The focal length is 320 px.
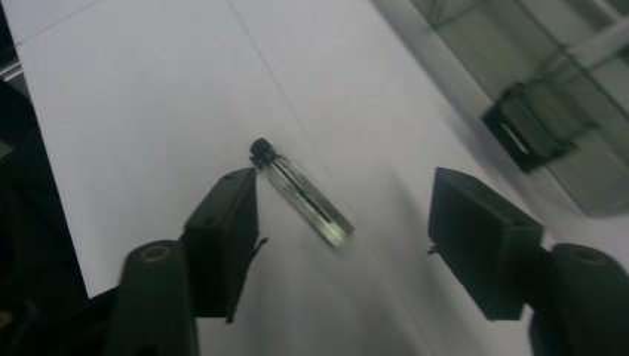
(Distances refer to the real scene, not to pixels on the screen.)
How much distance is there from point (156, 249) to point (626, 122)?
0.378 ft

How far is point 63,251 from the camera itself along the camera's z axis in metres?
0.18

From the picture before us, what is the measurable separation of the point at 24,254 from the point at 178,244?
0.561ft

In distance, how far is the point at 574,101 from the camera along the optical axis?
87 millimetres

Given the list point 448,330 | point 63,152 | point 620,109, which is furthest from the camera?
point 63,152

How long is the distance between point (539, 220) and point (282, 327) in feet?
0.33

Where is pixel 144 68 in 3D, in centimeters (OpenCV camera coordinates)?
(-8.1, -5.2, 15.3)

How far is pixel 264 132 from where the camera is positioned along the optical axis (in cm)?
13.8

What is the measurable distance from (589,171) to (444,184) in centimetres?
5.0

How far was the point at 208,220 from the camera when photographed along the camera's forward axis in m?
0.07

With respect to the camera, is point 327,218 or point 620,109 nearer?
point 620,109

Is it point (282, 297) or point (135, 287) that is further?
point (282, 297)

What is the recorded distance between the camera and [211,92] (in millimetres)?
146

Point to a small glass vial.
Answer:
(300,192)

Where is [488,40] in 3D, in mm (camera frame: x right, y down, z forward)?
(59, -46, 107)

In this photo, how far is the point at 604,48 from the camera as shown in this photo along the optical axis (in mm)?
102

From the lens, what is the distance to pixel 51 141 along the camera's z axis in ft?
0.49

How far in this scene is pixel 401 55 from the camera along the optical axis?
13.9 cm
